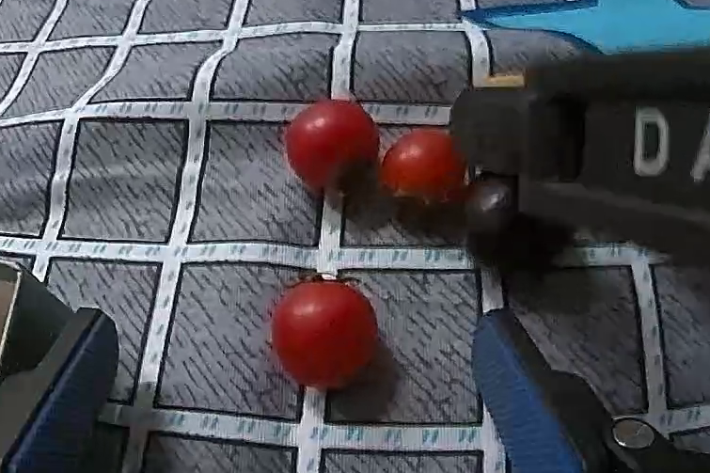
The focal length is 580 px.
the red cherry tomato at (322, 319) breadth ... 2 cm
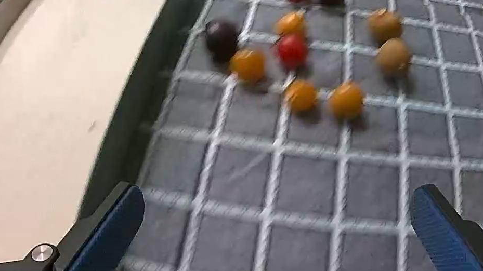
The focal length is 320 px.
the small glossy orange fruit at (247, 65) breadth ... 2 cm
